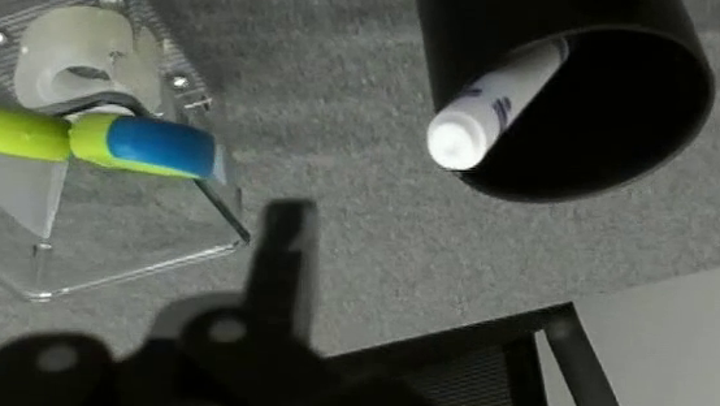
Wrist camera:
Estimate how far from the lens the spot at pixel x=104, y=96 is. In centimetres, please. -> 37.6 centimetres.
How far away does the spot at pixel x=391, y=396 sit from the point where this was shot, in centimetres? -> 9.7 centimetres.
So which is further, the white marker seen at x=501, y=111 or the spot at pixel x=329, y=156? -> The spot at pixel x=329, y=156.
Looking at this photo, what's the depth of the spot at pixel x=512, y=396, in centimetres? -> 112.6 centimetres.
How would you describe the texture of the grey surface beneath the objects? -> Mottled and speckled
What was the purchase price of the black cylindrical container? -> The photo does not show what the container cost.
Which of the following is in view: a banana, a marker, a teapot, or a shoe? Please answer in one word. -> Marker
